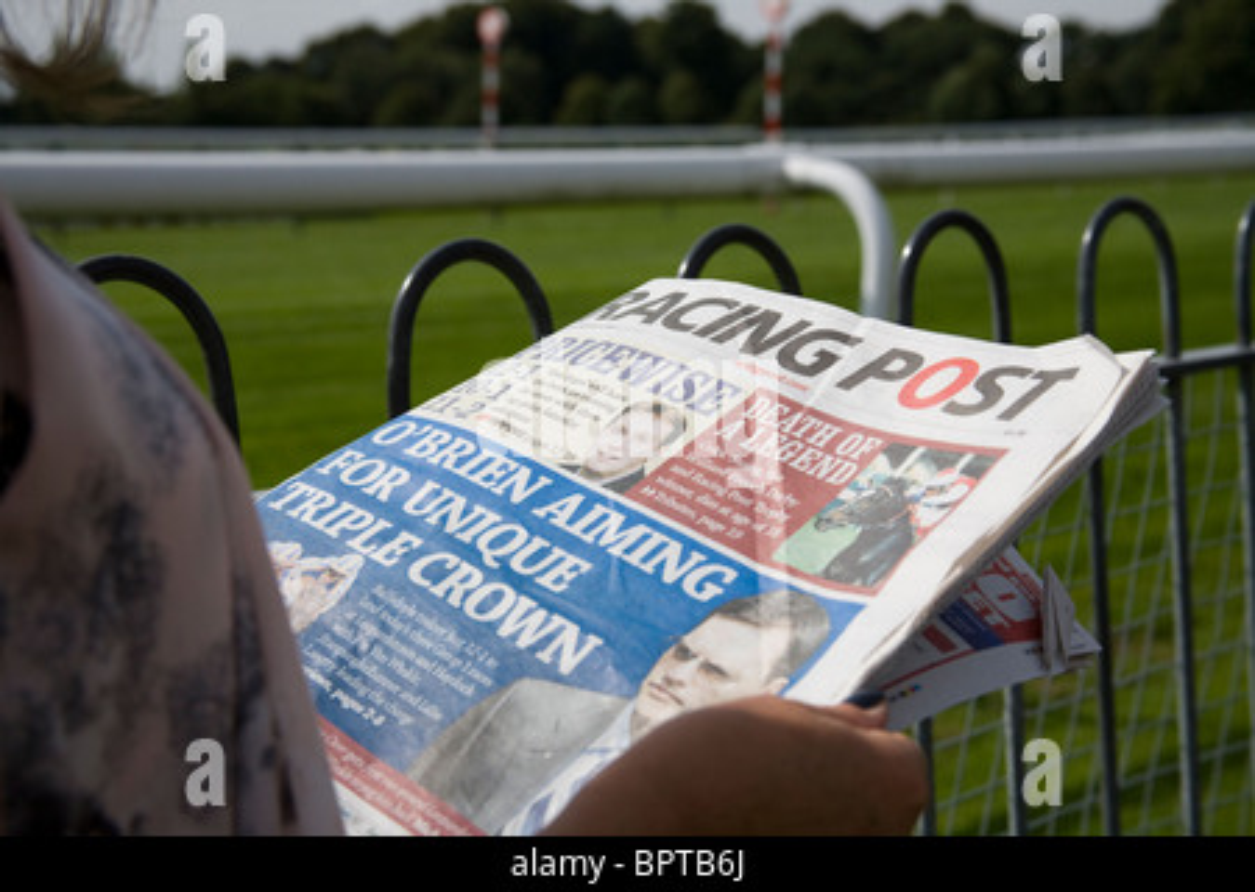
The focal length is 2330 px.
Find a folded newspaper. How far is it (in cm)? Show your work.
Position in the image: (679, 539)
Edge pixels: (302, 648), (1155, 405)
Apparent size = √((1155 − 302)² + (648 − 405)²) = 887 px
Actual size ≈ 33.0 cm
Depth = focal length × actual size / apparent size = 2330 × 33.0 / 887 = 86.7 cm
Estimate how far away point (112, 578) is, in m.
0.627
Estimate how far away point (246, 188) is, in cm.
110.4
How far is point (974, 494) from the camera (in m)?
0.850
